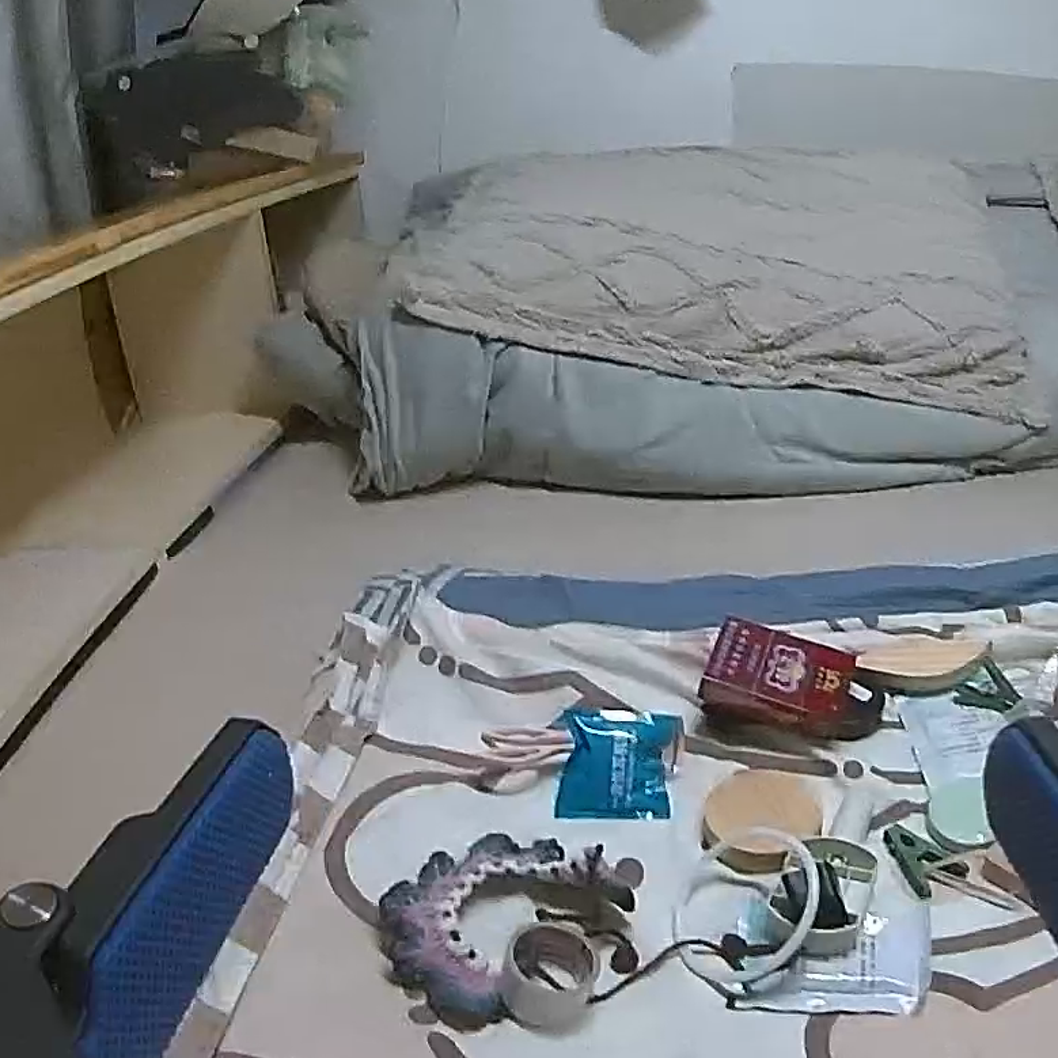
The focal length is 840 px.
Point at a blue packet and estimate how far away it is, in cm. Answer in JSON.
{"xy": [619, 750], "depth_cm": 45.5}
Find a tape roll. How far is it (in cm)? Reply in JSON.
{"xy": [543, 996], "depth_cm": 32.0}
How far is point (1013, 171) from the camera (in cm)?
105.7
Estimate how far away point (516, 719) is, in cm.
52.1
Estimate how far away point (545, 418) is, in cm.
81.0
